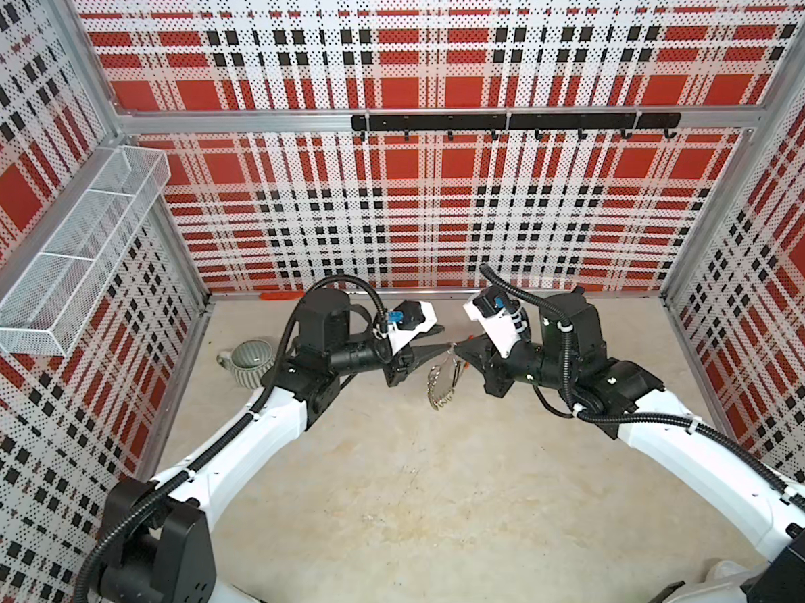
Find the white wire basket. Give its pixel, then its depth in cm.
(132, 183), 91.9 cm
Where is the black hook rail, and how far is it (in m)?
(449, 125), 0.910 m
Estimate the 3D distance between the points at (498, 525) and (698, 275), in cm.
77.3
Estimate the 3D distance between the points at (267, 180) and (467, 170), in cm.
42.1
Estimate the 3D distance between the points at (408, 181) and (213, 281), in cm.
57.7
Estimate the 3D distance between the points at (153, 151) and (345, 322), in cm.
57.3
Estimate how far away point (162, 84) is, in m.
0.891
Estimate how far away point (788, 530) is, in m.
0.423
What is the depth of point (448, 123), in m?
0.910
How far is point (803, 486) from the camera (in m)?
0.448
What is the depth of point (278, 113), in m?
0.930
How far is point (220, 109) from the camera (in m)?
0.924
